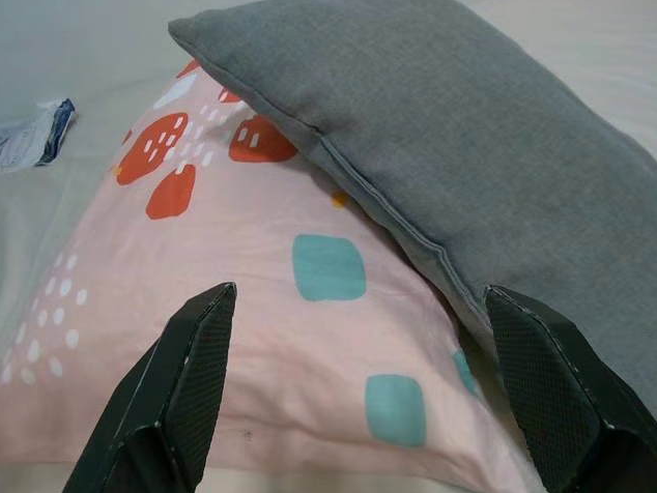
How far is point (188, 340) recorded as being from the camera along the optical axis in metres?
0.08

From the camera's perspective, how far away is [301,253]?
0.29 metres

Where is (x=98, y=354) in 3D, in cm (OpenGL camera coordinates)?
(-15.8, -7.5, -29.0)

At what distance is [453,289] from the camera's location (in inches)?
10.21

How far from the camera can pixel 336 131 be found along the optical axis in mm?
262

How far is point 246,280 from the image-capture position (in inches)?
11.08

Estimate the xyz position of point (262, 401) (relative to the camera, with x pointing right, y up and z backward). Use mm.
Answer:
(-41, -97, -264)

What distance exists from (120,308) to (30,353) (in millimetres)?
89

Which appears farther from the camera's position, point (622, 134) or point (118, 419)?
point (622, 134)

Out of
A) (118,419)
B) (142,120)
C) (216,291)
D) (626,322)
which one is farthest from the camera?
(142,120)

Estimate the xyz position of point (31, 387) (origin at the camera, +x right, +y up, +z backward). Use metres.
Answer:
(-0.222, -0.106, -0.315)

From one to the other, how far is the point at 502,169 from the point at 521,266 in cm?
5.9

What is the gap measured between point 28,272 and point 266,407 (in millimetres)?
531

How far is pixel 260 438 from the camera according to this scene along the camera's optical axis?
290mm

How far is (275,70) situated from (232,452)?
0.26m

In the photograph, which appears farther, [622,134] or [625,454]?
[622,134]

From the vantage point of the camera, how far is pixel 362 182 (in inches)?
10.48

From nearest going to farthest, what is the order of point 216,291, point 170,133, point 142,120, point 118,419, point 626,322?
point 118,419 → point 216,291 → point 626,322 → point 170,133 → point 142,120

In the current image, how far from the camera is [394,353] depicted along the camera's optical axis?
253 mm

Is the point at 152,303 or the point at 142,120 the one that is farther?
the point at 142,120

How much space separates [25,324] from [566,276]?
1.262 feet

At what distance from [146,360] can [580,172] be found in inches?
10.73

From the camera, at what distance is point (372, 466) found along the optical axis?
0.28m
